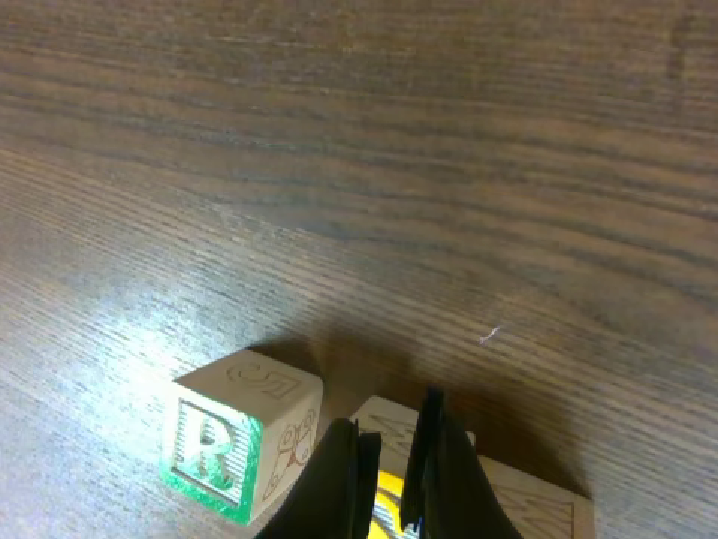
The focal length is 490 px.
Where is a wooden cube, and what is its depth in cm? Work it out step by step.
Position in the image: (243, 404)
Endpoints: (207, 505), (265, 356)
Size in the image = √((265 − 207)² + (505 − 356)²) = 160 px
Actual size ≈ 4.2 cm
Distance from the camera = focal length × actual size / size in the image = 490 × 4.2 / 160 = 12.9 cm
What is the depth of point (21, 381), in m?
0.199
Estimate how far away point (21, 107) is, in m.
0.179
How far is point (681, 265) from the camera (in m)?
0.103
